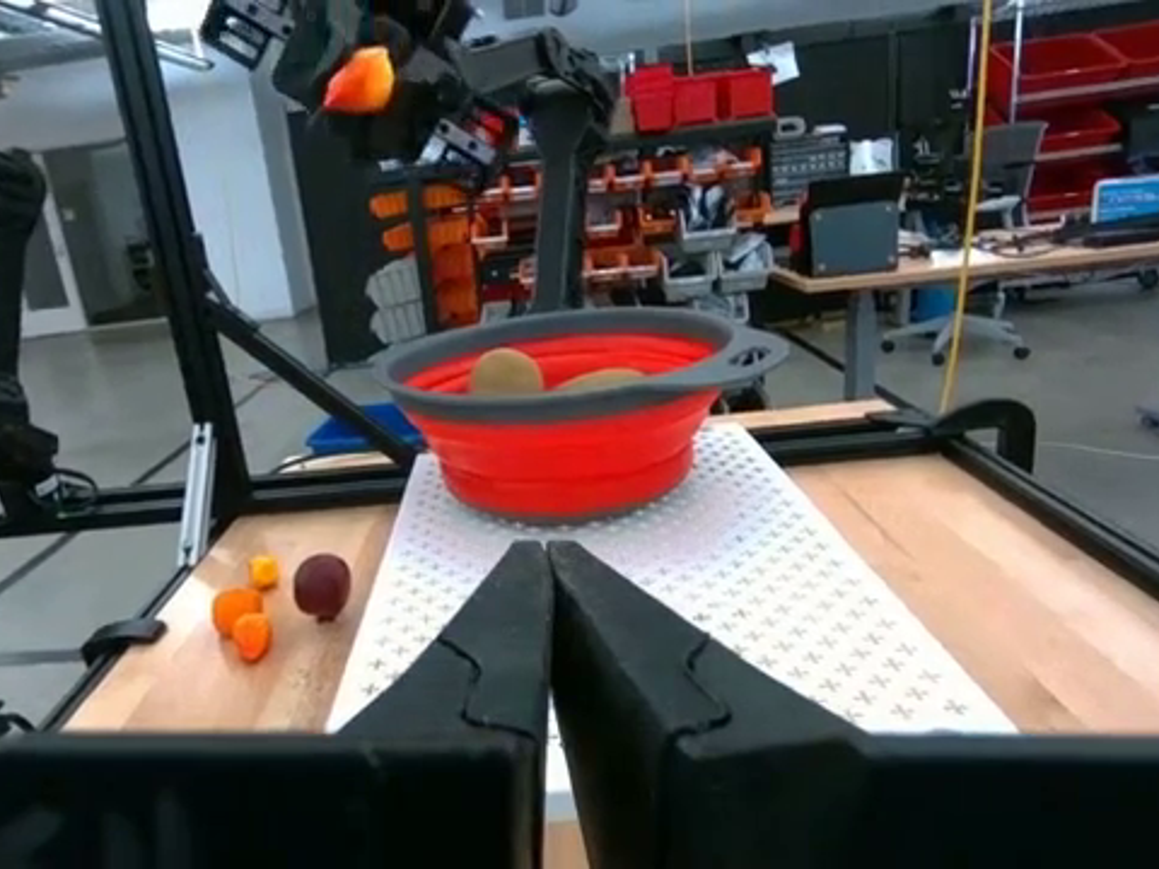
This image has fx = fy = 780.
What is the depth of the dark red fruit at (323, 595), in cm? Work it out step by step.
True span ~ 5.2 cm
Endpoints: (323, 553), (323, 621)
Span in the image = 621 - 553 = 68 px
Distance from the camera = focal length * true span / span in the image = 780 * 5.2 / 68 = 59.6 cm
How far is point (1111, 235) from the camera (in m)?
2.333
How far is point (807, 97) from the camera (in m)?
4.904
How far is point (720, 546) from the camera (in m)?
0.362
